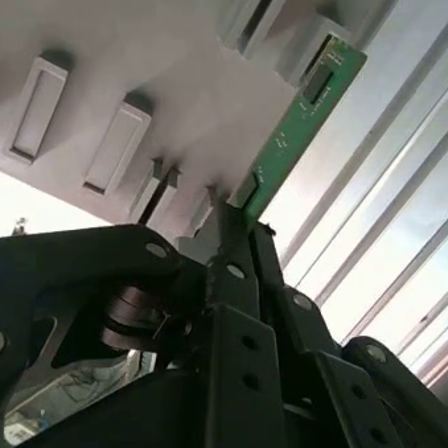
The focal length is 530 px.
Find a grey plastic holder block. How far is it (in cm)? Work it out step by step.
Pixel: (259, 1)
Opposite edges: (233, 5), (272, 25)
Span in the image = √((272 − 233)² + (25 − 5)²) = 44 px
Real span ≈ 2.2 cm
Depth = focal length × real span ÷ span in the image = 530 × 2.2 ÷ 44 = 26.5 cm
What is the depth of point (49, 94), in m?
0.274
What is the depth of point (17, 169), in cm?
30.4
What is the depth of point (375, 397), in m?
0.098
